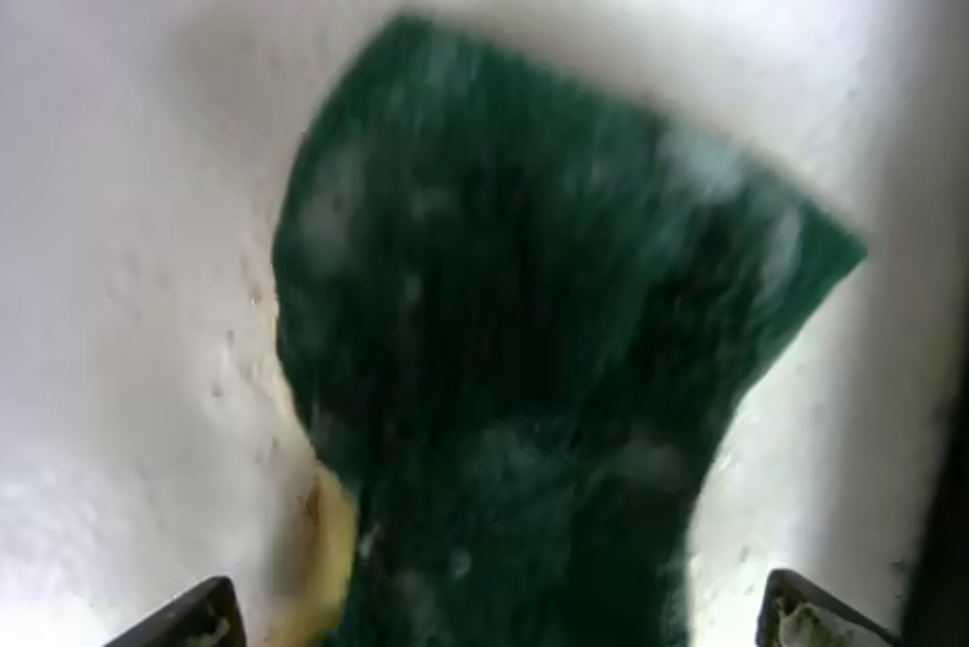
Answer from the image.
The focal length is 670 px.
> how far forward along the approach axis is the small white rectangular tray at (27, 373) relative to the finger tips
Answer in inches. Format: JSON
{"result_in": 0.6}
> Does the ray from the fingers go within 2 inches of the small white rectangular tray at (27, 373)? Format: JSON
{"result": false}
